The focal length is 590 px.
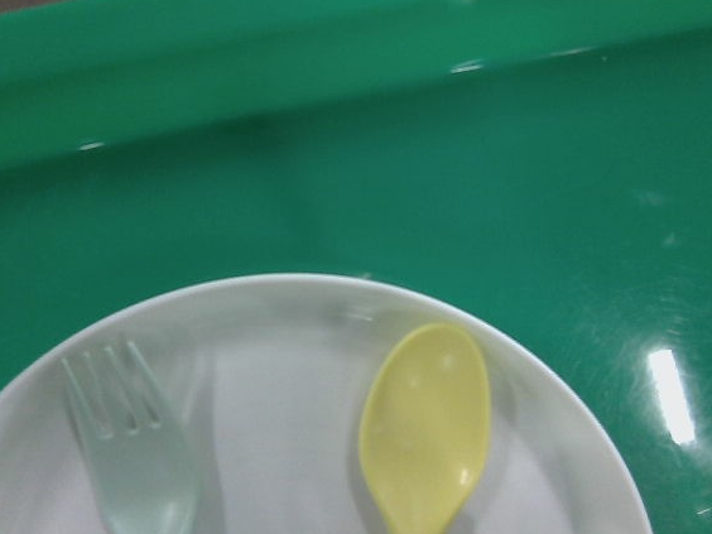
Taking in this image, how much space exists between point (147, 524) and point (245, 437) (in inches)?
1.33

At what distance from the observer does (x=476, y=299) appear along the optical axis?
16.6 centimetres

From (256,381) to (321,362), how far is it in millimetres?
18

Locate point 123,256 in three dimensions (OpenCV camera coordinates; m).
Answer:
(-0.062, -0.003, 0.157)

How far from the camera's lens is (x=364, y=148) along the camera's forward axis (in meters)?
0.160

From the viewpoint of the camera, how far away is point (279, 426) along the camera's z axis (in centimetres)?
15.7

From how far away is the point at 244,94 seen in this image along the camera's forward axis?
152 mm

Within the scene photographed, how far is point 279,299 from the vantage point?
0.494ft

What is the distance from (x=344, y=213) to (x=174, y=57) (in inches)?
2.26

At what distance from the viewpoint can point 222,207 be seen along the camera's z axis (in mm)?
158

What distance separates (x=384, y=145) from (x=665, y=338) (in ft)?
0.326

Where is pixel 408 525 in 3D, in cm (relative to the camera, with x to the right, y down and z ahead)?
(1.4, 6.8, 15.4)

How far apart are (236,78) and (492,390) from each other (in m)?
0.104

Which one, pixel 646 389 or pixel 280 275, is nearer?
pixel 280 275

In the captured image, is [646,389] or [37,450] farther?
[646,389]

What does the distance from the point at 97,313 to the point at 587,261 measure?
13.7 centimetres

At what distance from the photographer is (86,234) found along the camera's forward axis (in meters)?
0.156

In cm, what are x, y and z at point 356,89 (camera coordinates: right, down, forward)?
(0.0, -4.8, 15.7)

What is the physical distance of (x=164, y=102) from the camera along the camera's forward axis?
14.8cm

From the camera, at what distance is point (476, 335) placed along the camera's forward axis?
0.150 m
